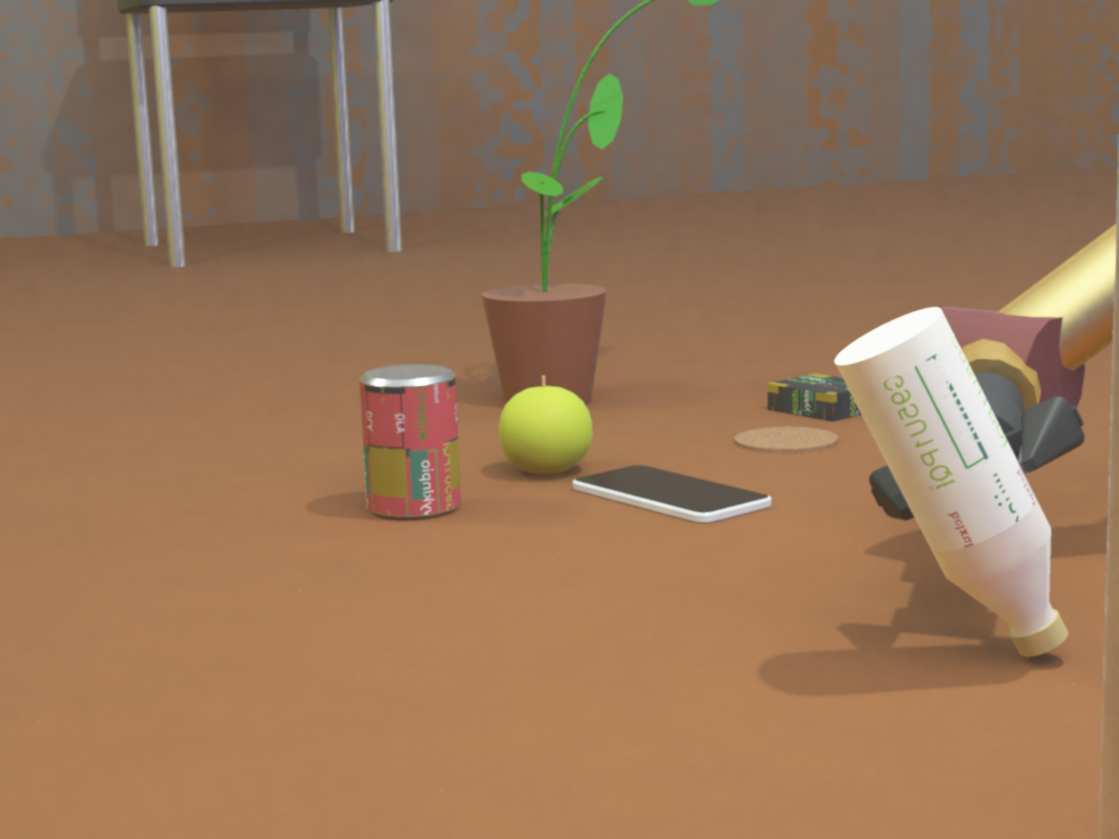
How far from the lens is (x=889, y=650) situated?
107.3 centimetres

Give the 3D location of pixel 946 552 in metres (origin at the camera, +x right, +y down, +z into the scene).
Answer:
(0.216, 0.074, 1.016)

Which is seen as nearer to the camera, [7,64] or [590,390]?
[590,390]

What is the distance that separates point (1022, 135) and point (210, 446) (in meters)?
3.164

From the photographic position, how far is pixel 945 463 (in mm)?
993

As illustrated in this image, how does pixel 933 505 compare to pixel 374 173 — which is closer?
pixel 933 505

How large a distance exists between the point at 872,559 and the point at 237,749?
1.619 feet

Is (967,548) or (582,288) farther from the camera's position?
(582,288)

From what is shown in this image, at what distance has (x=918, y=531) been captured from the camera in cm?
132.1

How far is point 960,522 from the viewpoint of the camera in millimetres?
1002

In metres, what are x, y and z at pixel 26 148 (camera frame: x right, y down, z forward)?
(-1.074, -0.546, 3.674)

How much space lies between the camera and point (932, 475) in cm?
99.8

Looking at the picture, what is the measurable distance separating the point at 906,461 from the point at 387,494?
51.0cm

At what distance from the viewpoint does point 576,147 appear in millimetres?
4052

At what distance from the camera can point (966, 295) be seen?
8.066 feet

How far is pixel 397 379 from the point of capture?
137.9 centimetres

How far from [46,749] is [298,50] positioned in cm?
301.6
